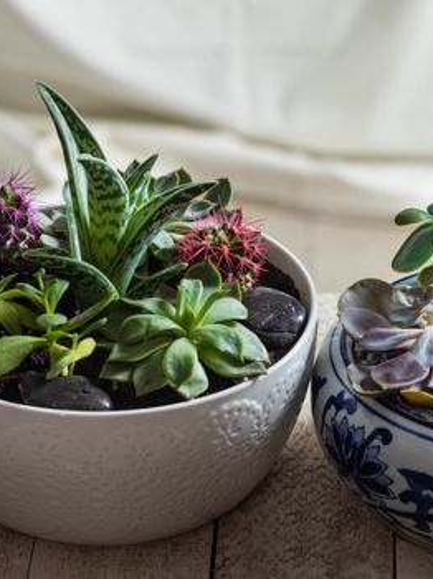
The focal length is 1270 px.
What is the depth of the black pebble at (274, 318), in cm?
97.4
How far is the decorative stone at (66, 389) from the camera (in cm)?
88.5
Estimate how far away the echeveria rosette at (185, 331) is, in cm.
90.2
